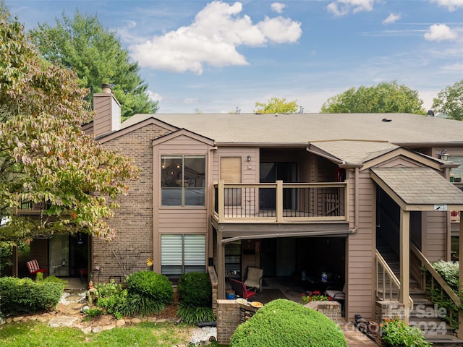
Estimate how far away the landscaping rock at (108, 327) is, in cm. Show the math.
Edges: (102, 328), (115, 326)
Real span: about 38.4 cm
Apparent span = sqrt((115 - 102)^2 + (328 - 326)^2) = 13 px
Focal length: about 280 px
Depth = focal length * real span / apparent span = 280 * 38.4 / 13 = 827.1 cm
